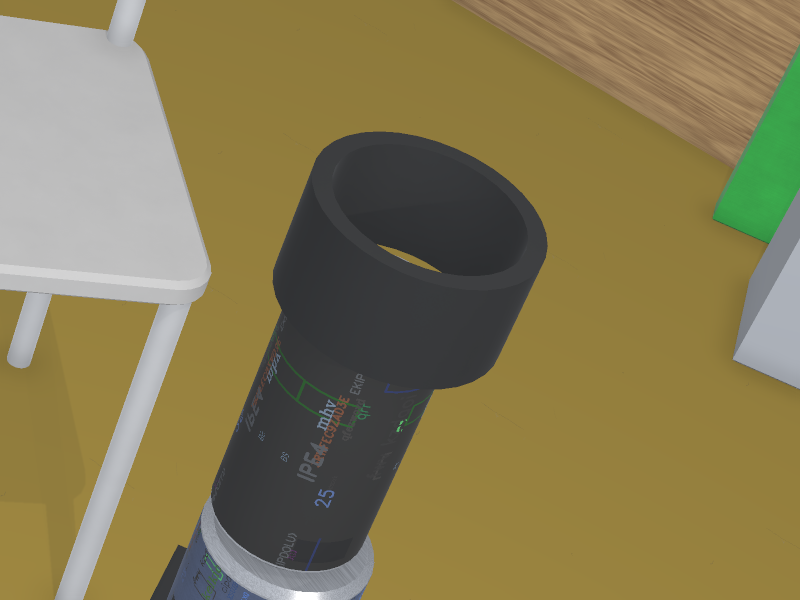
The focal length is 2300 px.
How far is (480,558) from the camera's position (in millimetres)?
2689

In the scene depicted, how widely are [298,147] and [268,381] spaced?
236.5 cm

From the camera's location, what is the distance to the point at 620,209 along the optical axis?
339.1cm

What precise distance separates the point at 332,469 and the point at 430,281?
11.1cm

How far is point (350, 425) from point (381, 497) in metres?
0.055

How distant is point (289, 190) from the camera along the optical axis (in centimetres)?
314.0

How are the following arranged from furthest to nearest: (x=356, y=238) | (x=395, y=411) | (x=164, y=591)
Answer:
(x=164, y=591)
(x=395, y=411)
(x=356, y=238)

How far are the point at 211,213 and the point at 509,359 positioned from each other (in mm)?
439

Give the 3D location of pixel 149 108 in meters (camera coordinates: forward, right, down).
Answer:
(2.340, -0.255, -0.195)

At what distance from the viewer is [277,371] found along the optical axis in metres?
0.873

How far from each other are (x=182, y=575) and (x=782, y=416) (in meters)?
2.262

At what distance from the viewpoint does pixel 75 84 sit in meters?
2.328

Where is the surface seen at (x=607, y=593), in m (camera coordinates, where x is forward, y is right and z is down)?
(2.716, 0.246, 0.347)

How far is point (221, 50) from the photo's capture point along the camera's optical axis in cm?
335.9

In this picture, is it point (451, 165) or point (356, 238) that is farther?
point (451, 165)

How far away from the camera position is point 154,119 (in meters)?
2.327

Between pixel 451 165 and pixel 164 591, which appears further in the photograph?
pixel 164 591

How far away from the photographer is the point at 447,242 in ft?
2.913

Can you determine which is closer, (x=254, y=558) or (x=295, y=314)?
(x=295, y=314)

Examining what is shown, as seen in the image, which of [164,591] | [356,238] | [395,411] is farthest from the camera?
[164,591]

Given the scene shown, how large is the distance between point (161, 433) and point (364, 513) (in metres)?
1.786

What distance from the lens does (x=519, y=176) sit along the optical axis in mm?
3367

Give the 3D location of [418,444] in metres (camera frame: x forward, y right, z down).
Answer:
(2.812, 0.023, 0.177)
